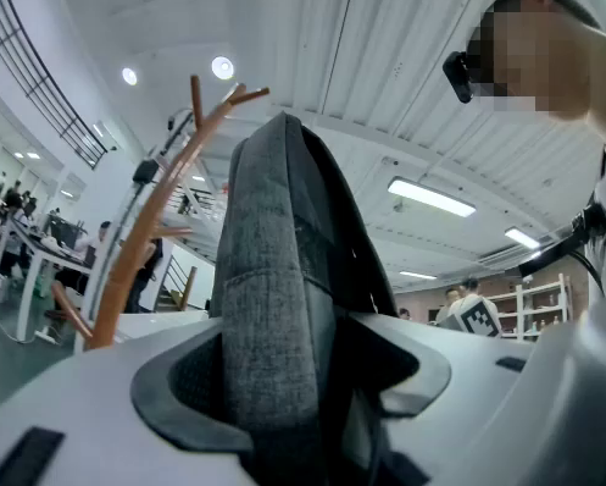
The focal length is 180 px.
Query: For the log: distance between the point at 260,299 and the point at 300,340? Measure in millimeters.
Result: 21 millimeters.
Query: Estimate the distance that separates the point at 300,92 and the point at 242,280. Measure in millimeters.
Result: 1876 millimeters.
Query: what is distance of the point at 242,280 to the camera
Measure in millimeters.
Result: 73 millimeters.
Query: What's the camera's distance to the point at 300,92? Measure in millimeters.
Result: 1355 millimeters.
Query: What's the depth of the point at 260,299 in this frame? Measure in millimeters.
Result: 68 millimeters.
Query: distance from the point at 195,329 to the point at 276,332? Measure in millimeters.
Result: 34 millimeters.
